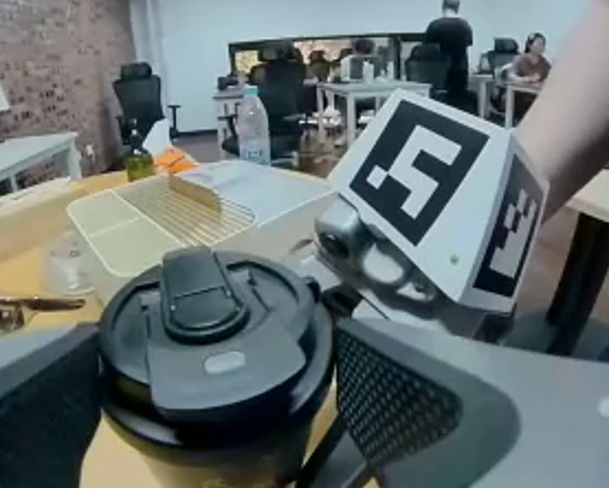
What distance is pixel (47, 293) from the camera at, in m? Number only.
0.371
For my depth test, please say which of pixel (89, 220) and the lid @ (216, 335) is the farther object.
pixel (89, 220)
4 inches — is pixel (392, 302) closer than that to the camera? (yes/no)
No
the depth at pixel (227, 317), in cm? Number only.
10.1
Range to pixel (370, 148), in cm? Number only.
16.1
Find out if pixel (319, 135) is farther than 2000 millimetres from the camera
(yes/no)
Yes
